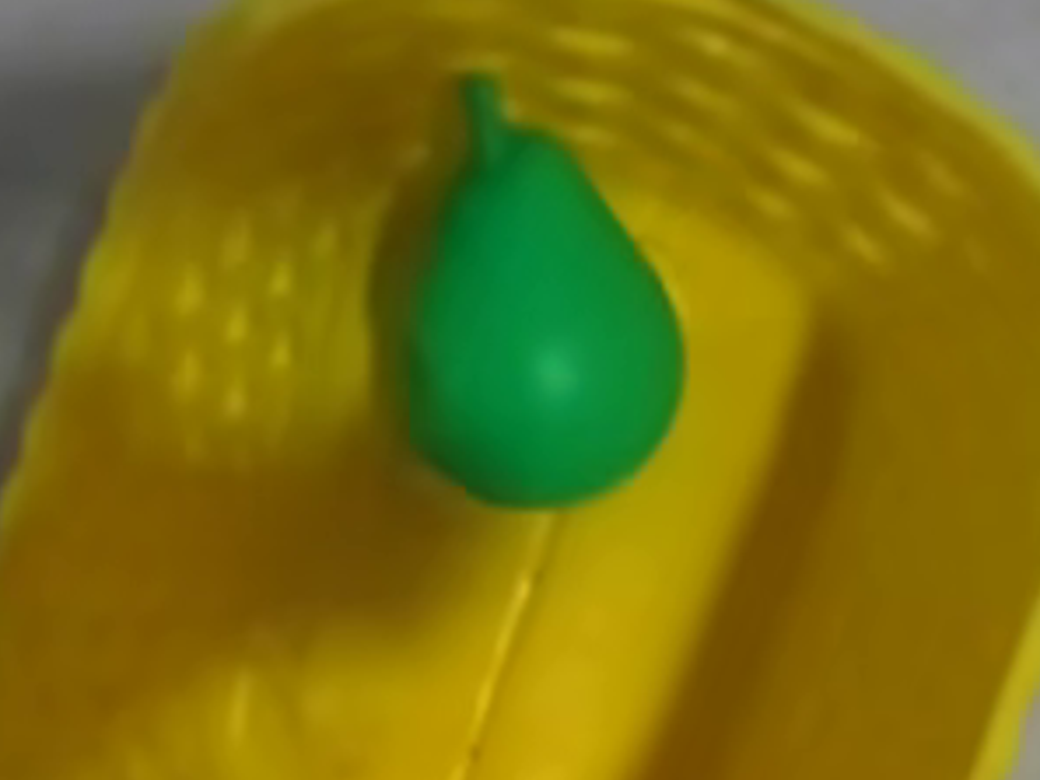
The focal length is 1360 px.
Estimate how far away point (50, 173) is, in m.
0.356
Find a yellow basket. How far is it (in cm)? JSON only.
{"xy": [936, 627], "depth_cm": 26.4}
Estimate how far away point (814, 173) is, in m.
0.291
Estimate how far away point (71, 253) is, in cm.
35.6
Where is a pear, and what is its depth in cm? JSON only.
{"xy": [537, 323], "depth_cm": 26.2}
